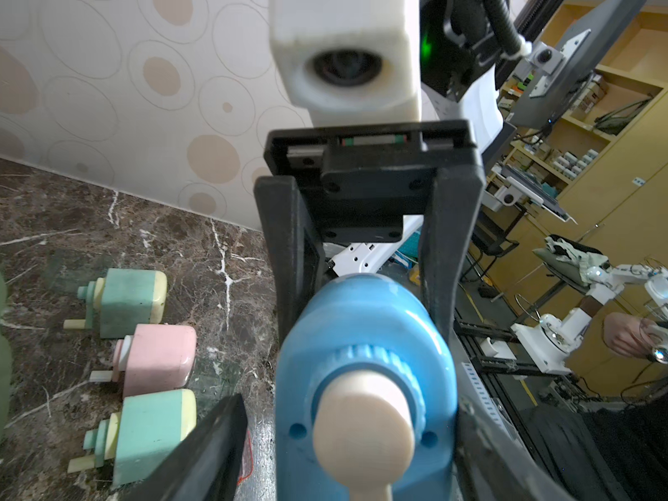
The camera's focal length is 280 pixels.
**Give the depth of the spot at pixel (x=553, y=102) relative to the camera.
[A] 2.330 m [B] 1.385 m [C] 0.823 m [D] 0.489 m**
D

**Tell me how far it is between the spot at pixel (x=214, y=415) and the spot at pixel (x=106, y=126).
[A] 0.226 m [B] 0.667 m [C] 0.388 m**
B

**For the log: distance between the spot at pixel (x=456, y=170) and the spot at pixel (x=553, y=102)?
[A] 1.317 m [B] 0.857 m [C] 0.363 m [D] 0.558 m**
D

